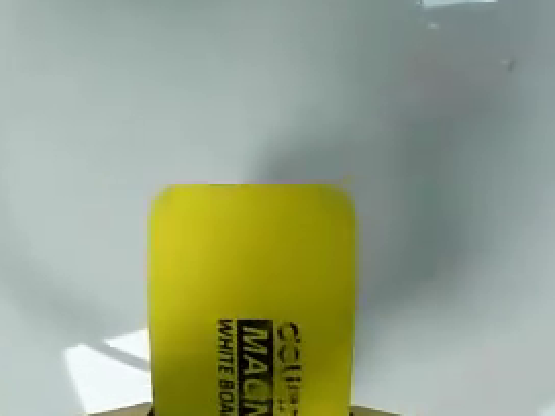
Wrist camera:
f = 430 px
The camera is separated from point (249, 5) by 21 cm.
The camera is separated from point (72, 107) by 20 cm.
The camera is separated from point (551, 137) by 21 cm.
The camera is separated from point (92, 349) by 19 cm.
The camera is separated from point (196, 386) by 9 cm.
